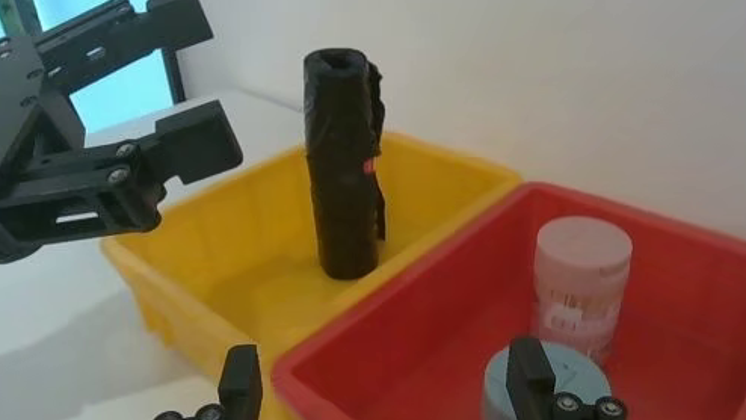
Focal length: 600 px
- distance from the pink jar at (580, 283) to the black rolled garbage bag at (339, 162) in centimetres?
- 16.9cm
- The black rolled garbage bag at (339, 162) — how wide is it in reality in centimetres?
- 4.6cm
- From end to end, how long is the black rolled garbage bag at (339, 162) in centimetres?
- 16.7cm
